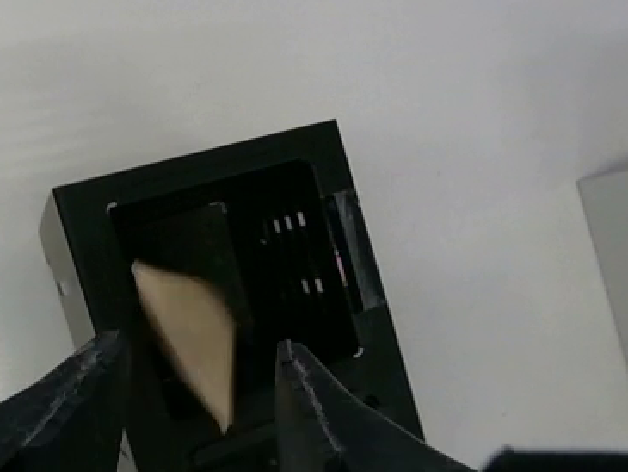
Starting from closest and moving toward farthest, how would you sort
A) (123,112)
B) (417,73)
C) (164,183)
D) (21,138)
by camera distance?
(164,183)
(21,138)
(123,112)
(417,73)

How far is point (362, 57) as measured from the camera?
41.5cm

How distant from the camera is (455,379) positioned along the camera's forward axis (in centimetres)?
42.0

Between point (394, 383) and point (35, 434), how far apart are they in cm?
18.6

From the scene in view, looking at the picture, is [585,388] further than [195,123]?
Yes

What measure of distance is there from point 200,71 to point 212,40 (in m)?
0.02

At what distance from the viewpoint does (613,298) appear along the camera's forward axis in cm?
47.2

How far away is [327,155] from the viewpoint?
0.25m

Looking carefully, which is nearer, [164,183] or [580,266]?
[164,183]

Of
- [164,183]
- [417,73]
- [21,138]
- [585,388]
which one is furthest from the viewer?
[585,388]

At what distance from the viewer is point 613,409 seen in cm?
46.9

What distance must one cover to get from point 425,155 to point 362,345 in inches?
7.97

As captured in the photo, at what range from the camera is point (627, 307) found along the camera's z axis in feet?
1.52

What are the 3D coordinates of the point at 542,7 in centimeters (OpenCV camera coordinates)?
(14.8, -14.9, 47.5)

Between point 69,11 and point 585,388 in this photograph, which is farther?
point 585,388

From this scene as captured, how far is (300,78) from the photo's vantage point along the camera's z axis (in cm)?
39.6

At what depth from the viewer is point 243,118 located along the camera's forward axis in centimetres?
37.9

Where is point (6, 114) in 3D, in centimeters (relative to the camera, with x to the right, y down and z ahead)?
(-15.5, -6.1, 32.6)

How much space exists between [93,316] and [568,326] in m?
0.34

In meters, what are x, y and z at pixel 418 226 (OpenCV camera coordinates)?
(0.062, -0.005, 0.420)

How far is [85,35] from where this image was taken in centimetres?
34.7

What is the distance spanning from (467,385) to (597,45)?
0.25 metres

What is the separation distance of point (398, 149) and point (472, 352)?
0.13 meters
